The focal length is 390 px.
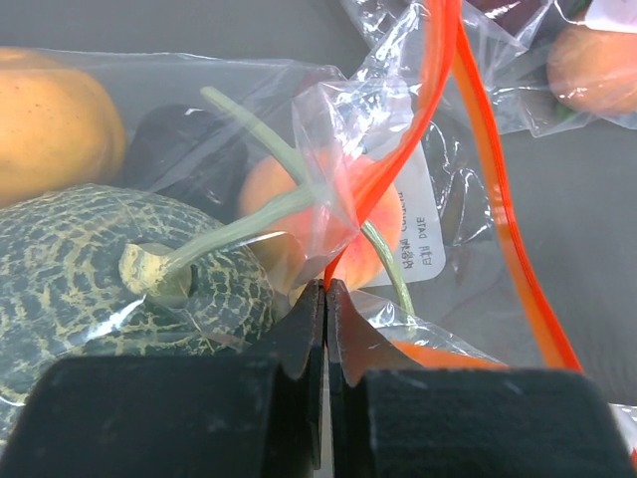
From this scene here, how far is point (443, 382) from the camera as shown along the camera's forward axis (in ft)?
0.107

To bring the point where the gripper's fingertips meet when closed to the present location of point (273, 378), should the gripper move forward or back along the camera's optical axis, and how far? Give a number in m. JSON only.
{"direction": "back", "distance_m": 0.112}

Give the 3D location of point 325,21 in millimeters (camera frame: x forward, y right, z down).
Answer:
(245, 1, -138)

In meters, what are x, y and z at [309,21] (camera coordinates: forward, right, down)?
(0.242, -0.009, -0.137)

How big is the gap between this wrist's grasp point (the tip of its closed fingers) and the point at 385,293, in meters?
0.104

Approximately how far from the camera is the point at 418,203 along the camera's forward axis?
0.239 metres

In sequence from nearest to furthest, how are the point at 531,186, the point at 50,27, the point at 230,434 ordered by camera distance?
1. the point at 230,434
2. the point at 50,27
3. the point at 531,186

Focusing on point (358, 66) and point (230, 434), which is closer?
point (230, 434)

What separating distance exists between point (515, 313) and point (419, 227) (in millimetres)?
91

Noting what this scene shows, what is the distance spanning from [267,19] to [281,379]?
0.811 feet

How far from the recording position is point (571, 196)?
0.916ft

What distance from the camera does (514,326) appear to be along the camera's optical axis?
257 mm

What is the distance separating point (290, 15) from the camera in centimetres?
23.9

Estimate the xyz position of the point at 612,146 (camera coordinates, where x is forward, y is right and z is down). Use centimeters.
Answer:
(29.4, 22.1, -7.1)

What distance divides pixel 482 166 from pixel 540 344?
12.6 cm

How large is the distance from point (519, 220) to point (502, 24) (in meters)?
0.124

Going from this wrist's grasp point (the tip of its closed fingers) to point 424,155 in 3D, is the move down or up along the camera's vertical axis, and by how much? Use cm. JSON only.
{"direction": "up", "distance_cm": 7.2}

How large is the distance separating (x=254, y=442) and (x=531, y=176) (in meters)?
0.291

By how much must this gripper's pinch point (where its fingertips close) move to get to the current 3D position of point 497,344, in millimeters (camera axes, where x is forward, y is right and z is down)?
(103, 112, 49)

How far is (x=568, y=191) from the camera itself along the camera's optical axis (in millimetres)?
279

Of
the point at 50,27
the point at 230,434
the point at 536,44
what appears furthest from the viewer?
the point at 536,44

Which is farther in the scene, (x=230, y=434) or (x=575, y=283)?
(x=575, y=283)

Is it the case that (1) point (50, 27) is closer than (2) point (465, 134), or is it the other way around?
(1) point (50, 27)

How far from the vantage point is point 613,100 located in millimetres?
250

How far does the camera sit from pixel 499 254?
0.850ft

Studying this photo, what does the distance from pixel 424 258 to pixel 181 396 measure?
8.76 inches

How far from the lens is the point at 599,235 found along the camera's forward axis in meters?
0.282
